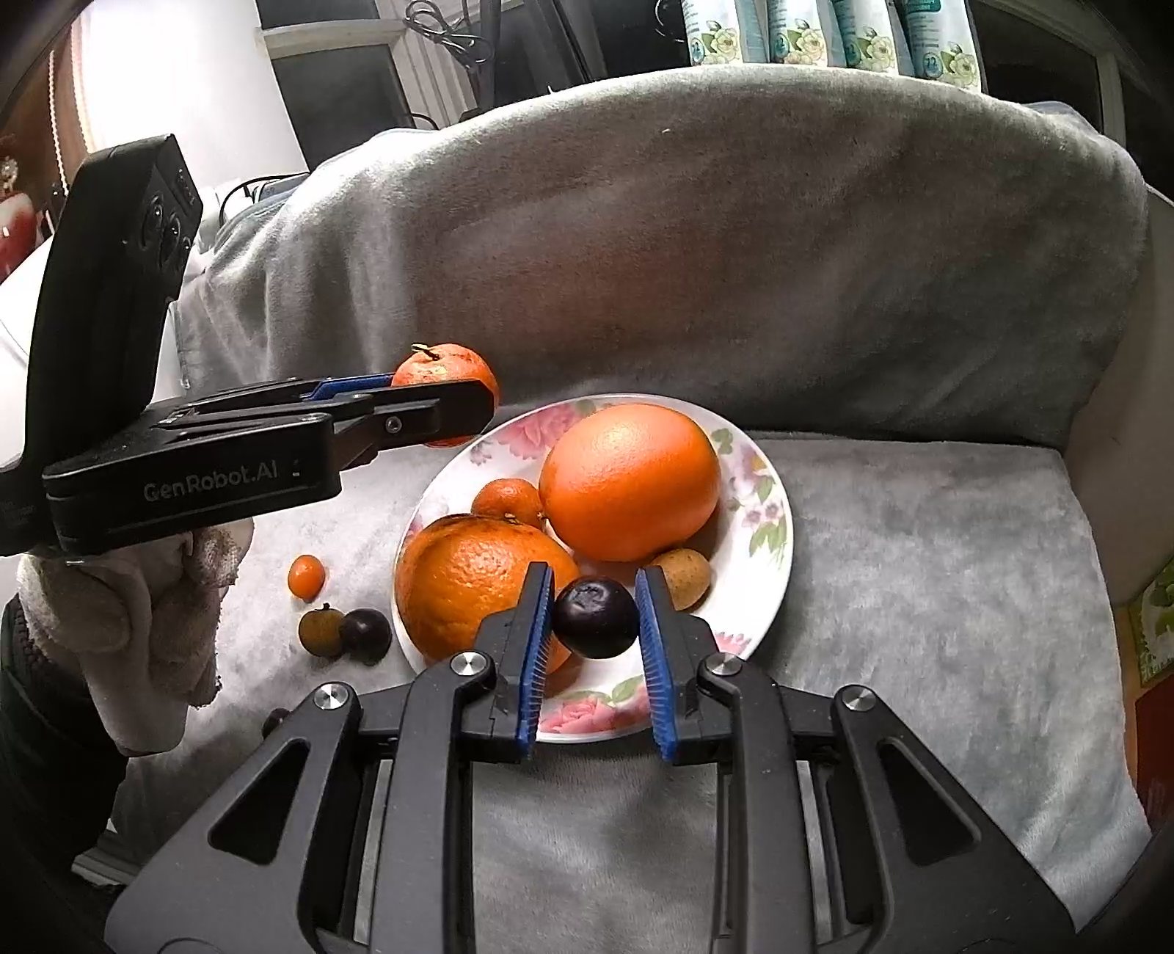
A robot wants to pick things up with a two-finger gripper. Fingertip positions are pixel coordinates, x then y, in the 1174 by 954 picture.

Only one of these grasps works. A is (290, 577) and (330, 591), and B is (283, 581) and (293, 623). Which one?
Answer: A

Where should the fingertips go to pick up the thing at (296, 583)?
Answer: [[278, 613], [344, 546]]

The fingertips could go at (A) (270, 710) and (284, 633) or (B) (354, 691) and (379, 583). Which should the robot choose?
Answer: B

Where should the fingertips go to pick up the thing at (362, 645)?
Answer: [[294, 648], [413, 619]]

